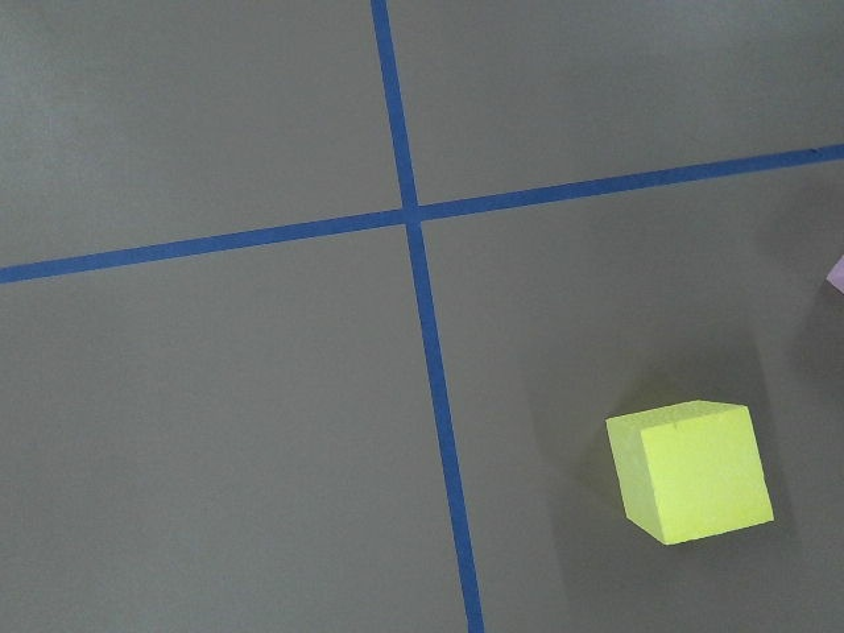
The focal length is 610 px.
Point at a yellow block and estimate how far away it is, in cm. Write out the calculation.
Location: (693, 470)
Edge pixels: (619, 486), (758, 455)
Size in pixels = sqrt((758 - 619)^2 + (486 - 455)^2) = 142 px
Real size ≈ 8.1 cm
Distance = focal length * real size / size in pixels = 610 * 8.1 / 142 = 34.8 cm
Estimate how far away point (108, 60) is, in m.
0.400
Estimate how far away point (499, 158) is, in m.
0.399
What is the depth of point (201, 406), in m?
0.386
